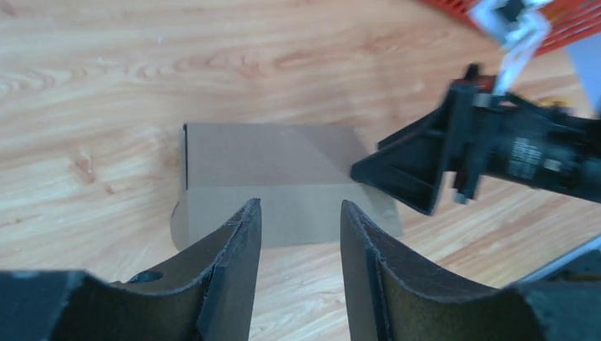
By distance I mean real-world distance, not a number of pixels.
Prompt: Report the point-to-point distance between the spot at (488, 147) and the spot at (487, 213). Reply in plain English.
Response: Around 11 in.

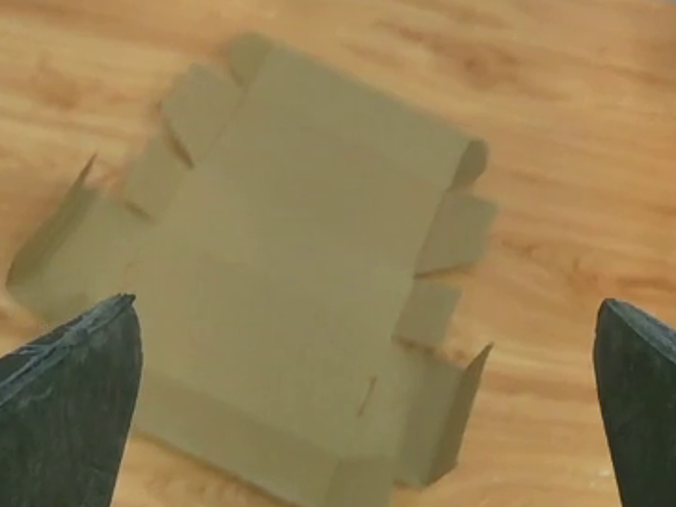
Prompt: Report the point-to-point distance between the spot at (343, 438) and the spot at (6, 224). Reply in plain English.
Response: Around 10 in.

